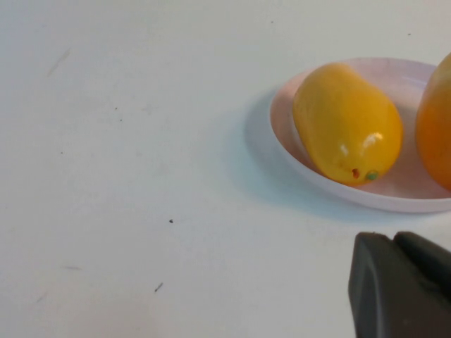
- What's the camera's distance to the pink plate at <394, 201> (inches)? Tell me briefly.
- The camera is separated from the pink plate at <394, 201> by 10.7 inches.
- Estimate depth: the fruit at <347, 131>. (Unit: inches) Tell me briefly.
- The fruit at <347, 131> is at a depth of 10.8 inches.
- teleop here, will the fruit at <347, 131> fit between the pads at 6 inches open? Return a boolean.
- True
